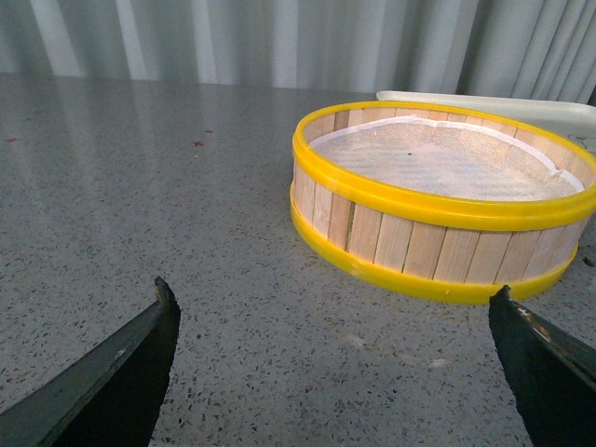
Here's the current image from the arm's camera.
For the fingertips to be even with the basket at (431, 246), the arm must advance 9.5 cm.
The lateral move that lines the hand up with the basket is 6.5 cm to the right.
